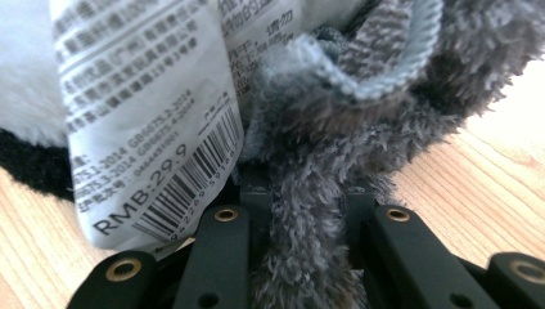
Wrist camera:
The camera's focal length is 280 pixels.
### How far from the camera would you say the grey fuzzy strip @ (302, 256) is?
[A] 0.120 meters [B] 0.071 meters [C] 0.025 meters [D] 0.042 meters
B

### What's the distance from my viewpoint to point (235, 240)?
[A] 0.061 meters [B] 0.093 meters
A

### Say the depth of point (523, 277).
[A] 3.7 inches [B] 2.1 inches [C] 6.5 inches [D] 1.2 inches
B

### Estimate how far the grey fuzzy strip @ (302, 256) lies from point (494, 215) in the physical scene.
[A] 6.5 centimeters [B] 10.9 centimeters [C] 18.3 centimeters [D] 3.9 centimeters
B

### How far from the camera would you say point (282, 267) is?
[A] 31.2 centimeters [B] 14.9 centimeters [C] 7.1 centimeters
C

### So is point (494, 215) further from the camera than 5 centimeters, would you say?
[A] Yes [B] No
A

